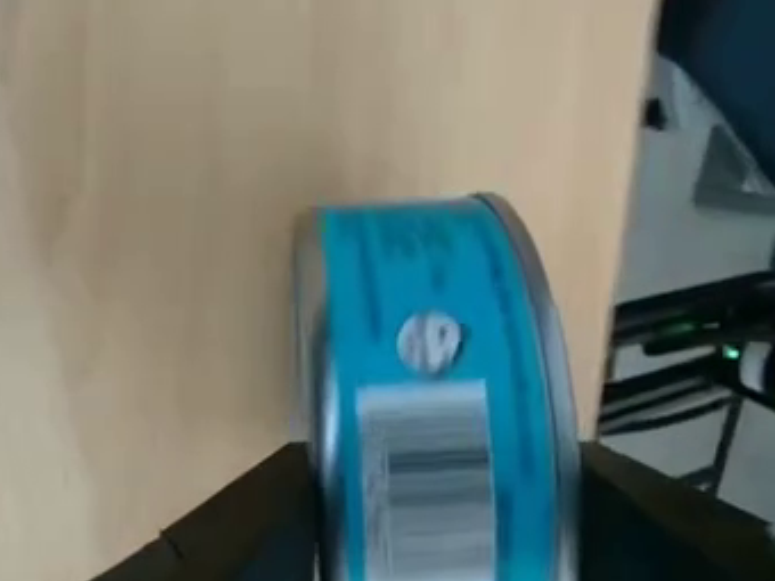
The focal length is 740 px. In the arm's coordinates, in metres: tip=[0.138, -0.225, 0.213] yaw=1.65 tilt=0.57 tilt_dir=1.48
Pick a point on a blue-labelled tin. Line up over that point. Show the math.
Blue-labelled tin: pixel (429, 340)
Going straight down, the gripper lands at: (441, 487)
Offset right in the image ≈ -0.005 m
Offset up in the image ≈ 0.025 m
Image right, in the arm's axes = (cos(yaw), sin(yaw)) = (cos(1.65), sin(1.65)) = (-0.079, 0.997)
Image up, in the arm's axes = (-sin(yaw), cos(yaw)) = (-0.997, -0.079)
Move = offset right · image right + offset up · image up = -0.005 · (-0.079, 0.997) + 0.025 · (-0.997, -0.079) = (-0.025, -0.007) m
Goal = tip + move = (0.138, -0.225) + (-0.025, -0.007) = (0.113, -0.232) m
Distance to move = √((-0.025)² + (-0.007)²) = 0.026 m
Lined up before the move (within 0.02 m)? 0.026 ≥ 0.02, so no
